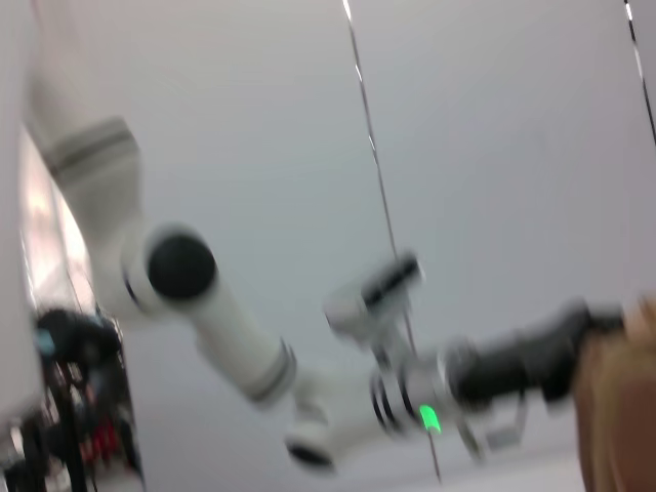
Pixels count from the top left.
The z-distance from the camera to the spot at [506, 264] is 87.6 cm.
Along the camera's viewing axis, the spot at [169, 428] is 84.0 cm out.
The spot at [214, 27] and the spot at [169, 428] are 55.5 cm apart.
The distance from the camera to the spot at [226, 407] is 84.5 cm.
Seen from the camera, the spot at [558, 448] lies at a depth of 85.7 cm.
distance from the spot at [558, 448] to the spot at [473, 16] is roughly 61.4 cm
